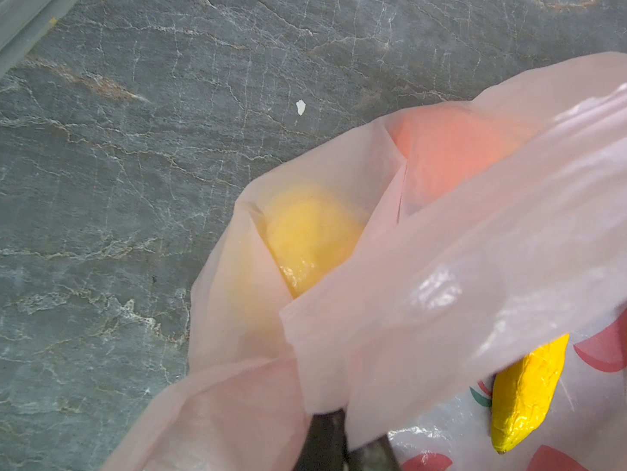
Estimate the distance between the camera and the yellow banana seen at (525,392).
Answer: 156 mm
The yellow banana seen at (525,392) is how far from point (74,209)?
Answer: 269 mm
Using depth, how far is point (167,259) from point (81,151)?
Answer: 77 mm
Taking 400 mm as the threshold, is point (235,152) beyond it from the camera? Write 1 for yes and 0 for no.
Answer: 0
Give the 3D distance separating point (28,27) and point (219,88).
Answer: 115 mm
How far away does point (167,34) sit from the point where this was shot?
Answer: 196 mm
